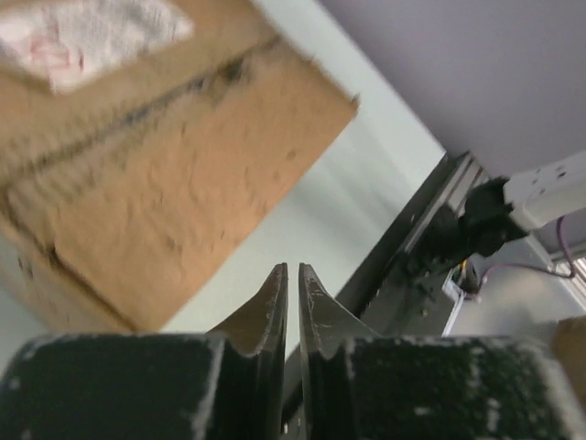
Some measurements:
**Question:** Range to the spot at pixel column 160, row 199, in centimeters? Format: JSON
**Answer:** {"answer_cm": 18.3}

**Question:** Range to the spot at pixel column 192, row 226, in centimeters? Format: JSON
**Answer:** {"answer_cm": 18.7}

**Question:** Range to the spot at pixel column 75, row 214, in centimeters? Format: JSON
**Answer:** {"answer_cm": 15.8}

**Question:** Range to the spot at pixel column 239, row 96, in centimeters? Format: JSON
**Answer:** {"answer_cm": 24.8}

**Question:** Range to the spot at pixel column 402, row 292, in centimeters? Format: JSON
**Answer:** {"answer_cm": 50.8}

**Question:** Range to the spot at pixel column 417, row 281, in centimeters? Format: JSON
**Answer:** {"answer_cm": 52.5}

